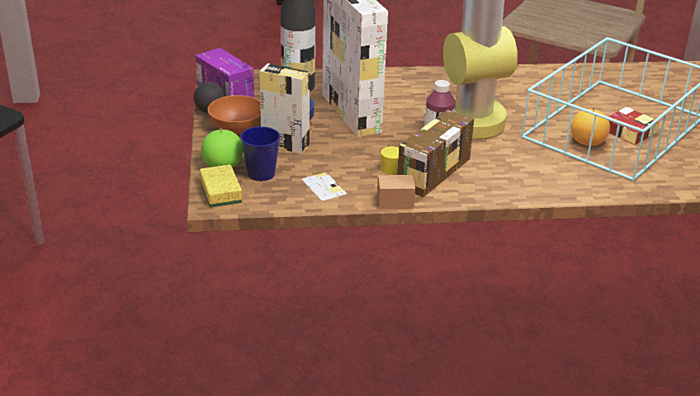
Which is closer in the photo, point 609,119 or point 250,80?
point 609,119

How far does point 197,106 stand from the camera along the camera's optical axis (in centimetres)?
210.8

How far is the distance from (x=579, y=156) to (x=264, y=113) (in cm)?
64.7

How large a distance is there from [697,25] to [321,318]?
5.657ft

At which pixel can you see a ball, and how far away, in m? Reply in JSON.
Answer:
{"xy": [206, 95], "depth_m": 2.090}

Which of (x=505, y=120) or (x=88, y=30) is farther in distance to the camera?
(x=88, y=30)

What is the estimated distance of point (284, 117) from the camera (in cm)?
196.9

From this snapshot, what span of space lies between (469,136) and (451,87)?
0.33m

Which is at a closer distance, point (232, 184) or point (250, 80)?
point (232, 184)

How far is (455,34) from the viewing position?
2.00m

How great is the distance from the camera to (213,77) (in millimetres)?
2170

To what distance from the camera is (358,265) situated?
10.224 ft

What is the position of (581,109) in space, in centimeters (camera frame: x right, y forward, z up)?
(45.6, 195.3, 17.5)

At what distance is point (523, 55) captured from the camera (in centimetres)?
444.3

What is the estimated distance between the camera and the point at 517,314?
2935 mm

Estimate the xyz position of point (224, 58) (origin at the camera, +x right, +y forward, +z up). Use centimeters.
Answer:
(-27.6, 219.0, 30.9)

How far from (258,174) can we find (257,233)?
135.8 cm

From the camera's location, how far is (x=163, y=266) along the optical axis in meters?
3.09
